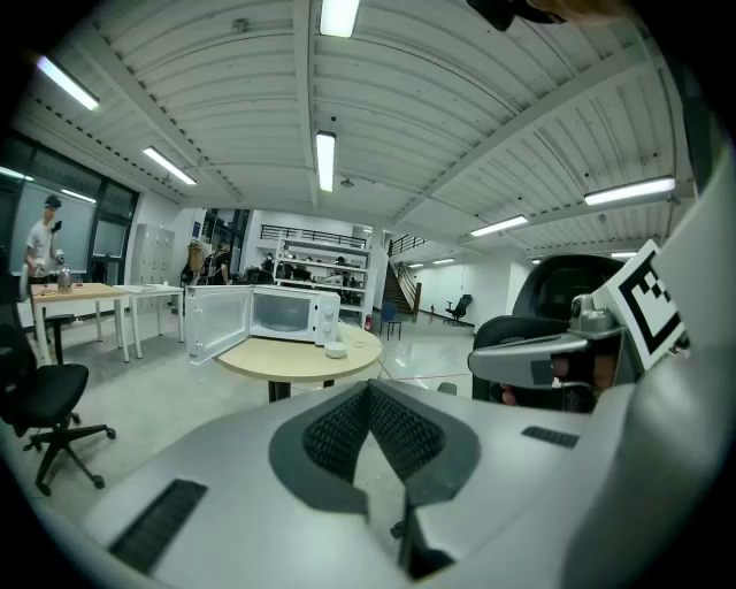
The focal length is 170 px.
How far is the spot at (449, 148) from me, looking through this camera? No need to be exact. 1.7 m
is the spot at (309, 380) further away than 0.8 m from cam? no
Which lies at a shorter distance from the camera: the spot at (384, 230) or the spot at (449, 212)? the spot at (449, 212)
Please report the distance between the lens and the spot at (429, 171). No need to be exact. 2.2 m
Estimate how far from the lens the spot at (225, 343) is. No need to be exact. 0.6 m
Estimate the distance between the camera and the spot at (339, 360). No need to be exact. 0.7 m
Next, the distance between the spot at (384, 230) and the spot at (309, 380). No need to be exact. 4.3 m
